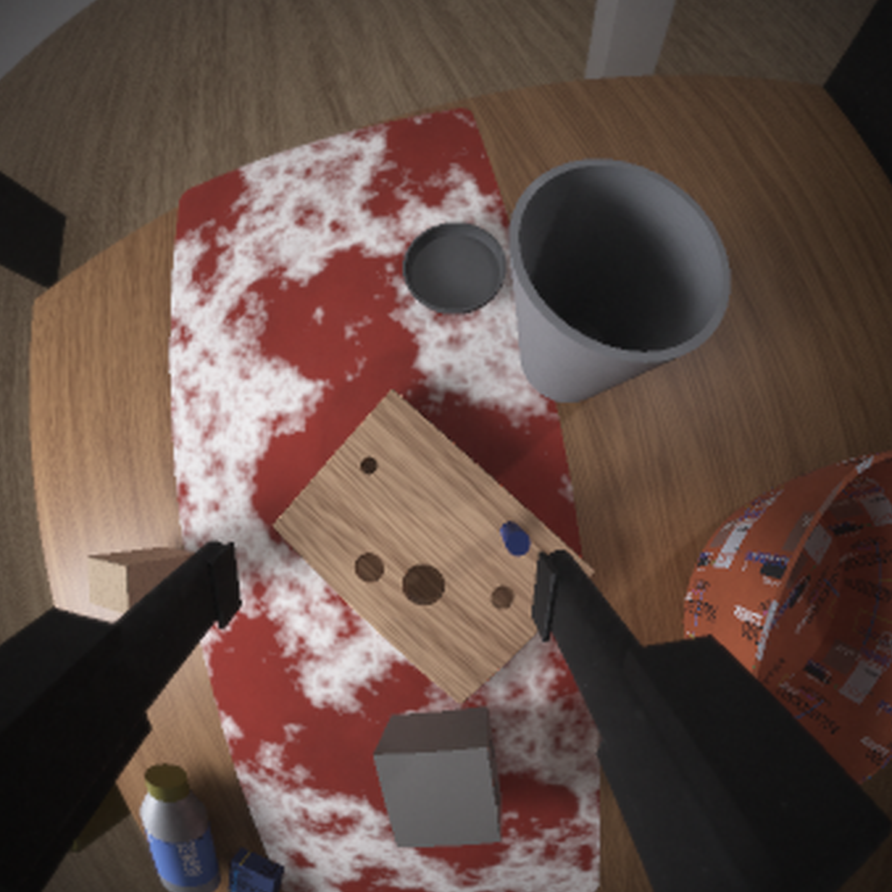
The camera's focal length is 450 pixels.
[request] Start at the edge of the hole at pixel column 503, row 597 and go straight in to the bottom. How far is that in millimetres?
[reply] 6 mm
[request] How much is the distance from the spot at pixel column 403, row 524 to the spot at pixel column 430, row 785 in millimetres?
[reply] 131 mm
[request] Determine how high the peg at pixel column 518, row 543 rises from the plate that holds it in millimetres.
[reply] 54 mm
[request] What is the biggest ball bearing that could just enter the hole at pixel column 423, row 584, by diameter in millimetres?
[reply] 21 mm
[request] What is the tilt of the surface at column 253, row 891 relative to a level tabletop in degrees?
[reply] 0 degrees
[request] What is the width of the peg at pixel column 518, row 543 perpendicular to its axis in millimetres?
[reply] 9 mm
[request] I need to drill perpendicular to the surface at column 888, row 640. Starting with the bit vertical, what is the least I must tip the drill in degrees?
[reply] 81 degrees
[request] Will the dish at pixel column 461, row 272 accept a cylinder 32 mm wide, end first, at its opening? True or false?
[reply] true
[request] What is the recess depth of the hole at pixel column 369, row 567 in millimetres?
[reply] 8 mm
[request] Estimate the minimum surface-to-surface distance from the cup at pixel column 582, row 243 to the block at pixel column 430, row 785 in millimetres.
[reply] 162 mm
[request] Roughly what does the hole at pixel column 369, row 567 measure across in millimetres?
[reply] 15 mm
